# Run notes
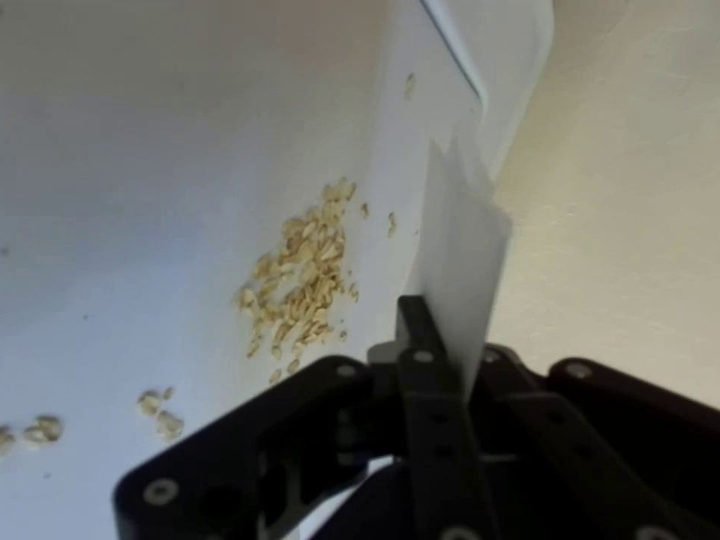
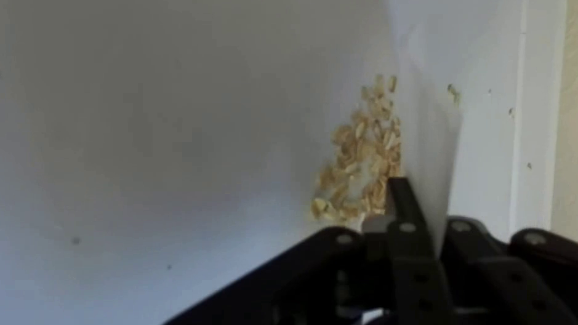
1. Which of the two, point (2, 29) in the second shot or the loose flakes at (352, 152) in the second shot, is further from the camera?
the loose flakes at (352, 152) in the second shot
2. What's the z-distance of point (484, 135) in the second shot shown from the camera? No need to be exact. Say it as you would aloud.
ten inches
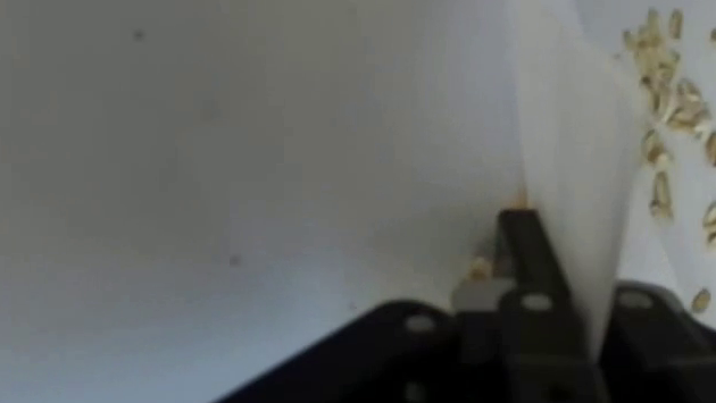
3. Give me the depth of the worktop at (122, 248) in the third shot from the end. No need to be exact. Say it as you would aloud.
five inches
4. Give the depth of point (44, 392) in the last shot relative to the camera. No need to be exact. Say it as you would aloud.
five inches
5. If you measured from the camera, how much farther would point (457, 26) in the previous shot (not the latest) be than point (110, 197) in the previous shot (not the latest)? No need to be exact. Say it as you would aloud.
four inches
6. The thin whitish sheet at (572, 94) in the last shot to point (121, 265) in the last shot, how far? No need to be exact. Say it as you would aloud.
three inches
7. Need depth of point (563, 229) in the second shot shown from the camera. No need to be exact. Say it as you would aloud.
sixteen inches
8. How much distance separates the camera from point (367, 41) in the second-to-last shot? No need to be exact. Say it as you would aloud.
seven inches
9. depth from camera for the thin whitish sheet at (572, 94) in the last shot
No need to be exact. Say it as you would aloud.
six inches
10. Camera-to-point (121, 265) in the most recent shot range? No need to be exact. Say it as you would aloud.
five inches
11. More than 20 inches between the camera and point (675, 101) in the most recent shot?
no
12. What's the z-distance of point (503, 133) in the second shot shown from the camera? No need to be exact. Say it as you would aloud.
eleven inches
